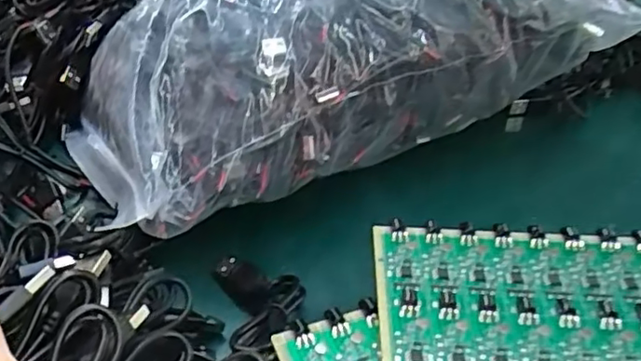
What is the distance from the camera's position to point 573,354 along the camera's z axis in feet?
0.665

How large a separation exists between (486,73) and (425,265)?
0.152 m

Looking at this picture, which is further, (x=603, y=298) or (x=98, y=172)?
(x=98, y=172)

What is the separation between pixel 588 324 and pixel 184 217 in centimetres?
17.0

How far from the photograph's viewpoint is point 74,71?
0.366 m

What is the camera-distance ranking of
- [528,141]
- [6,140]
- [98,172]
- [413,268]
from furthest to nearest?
[528,141] → [6,140] → [98,172] → [413,268]

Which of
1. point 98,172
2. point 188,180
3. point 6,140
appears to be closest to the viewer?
point 188,180

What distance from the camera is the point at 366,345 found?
0.682 feet

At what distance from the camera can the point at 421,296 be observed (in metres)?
0.219

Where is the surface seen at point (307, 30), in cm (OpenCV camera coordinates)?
(-0.7, -7.7, 29.9)

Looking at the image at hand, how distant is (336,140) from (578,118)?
210mm

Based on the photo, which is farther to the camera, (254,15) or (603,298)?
(254,15)

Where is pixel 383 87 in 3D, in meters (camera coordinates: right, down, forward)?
(0.033, -0.050, 0.318)

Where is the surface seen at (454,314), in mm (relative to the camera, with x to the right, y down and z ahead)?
(46, 47, 213)

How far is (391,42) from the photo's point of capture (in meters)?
0.311

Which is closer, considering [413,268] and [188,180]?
[413,268]

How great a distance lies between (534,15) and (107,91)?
0.246m

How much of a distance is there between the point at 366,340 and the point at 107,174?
167mm

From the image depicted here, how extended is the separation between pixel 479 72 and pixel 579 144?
4.91 inches

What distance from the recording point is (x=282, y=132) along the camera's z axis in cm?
28.7

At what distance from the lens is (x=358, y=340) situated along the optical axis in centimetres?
21.0

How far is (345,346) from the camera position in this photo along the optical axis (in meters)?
0.208

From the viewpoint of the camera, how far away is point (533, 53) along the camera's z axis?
350 millimetres
